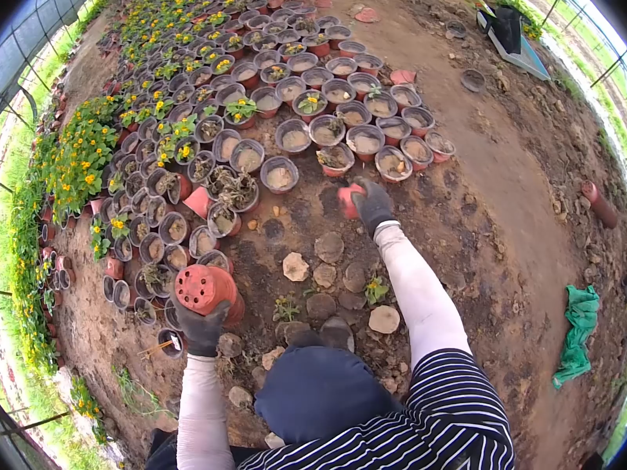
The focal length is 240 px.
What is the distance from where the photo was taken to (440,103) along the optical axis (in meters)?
0.681

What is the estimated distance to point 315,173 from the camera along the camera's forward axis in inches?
26.75

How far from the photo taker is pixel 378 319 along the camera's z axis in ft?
1.832

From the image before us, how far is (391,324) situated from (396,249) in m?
0.237

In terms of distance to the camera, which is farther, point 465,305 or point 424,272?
point 465,305

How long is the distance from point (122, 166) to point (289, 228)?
69.8 centimetres

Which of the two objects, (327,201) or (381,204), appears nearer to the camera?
(381,204)

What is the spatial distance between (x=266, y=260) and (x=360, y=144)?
413 mm

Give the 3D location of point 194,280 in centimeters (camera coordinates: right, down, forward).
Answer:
(-18.2, 6.9, 33.3)

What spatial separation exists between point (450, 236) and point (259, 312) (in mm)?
578

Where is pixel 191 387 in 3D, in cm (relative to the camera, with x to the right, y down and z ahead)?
(-20.2, 25.2, 30.4)

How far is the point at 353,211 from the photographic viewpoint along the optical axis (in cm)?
52.7

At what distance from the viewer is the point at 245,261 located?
2.172 ft

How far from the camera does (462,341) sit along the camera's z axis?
0.271 m

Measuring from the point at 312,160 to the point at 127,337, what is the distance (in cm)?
96.7

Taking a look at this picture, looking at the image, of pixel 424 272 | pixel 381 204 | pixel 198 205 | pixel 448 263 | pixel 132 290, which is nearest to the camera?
pixel 424 272

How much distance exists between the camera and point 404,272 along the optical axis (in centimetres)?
38.7

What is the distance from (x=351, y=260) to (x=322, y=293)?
111mm

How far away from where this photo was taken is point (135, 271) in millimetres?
716

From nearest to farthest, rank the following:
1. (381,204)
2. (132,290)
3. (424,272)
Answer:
1. (424,272)
2. (381,204)
3. (132,290)

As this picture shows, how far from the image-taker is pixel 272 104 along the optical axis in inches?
26.73

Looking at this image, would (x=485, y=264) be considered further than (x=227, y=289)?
Yes

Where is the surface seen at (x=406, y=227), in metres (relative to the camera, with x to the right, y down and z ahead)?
(0.254, -0.022, 0.626)
